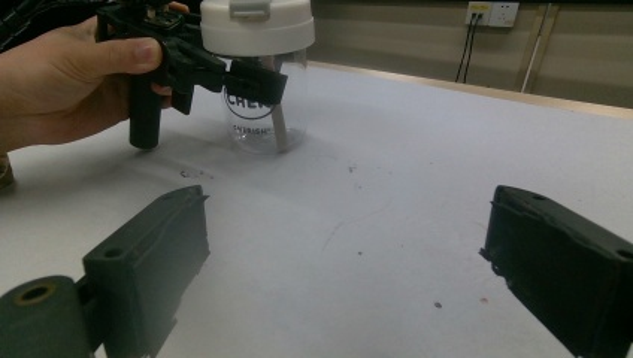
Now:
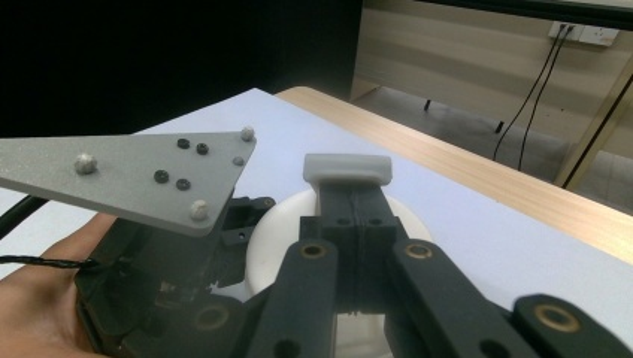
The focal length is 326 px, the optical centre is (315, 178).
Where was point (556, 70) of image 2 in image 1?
[474, 53]
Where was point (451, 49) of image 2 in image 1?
[389, 45]
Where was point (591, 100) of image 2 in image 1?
[508, 74]
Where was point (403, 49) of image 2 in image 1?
[349, 50]
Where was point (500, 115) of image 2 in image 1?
hidden
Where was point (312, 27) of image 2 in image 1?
hidden
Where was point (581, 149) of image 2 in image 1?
hidden
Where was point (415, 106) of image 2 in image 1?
hidden
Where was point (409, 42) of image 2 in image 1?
[353, 43]
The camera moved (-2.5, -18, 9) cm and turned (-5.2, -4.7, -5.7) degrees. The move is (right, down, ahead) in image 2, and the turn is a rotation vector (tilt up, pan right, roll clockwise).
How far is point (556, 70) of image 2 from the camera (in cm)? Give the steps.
Match in image 1: (474, 53)
Lens distortion: small
With the camera's turn undone = (474, 53) rotated by (5.2, 4.7, 5.7) degrees = (530, 30)
Shift in y = 30 − 70 = -40 px
Pixels from centre = 30 − 178 = -148 px
Depth = (focal length × move down − pixels from centre × move ahead) ÷ shift = (326 × (-18) − (-148) × 9) ÷ (-40) = (-5868 − (-1332)) ÷ (-40) = -4536 ÷ (-40) = 113.4 cm
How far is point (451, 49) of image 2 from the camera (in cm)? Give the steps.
Match in image 1: (389, 45)
Lens distortion: small
With the camera's turn undone = (389, 45) rotated by (5.2, 4.7, 5.7) degrees = (437, 15)
Shift in y = 15 − 49 = -34 px
Pixels from centre = 15 − 178 = -163 px
Depth = (focal length × move down − pixels from centre × move ahead) ÷ shift = (326 × (-18) − (-163) × 9) ÷ (-34) = (-5868 − (-1467)) ÷ (-34) = -4401 ÷ (-34) = 129.4 cm
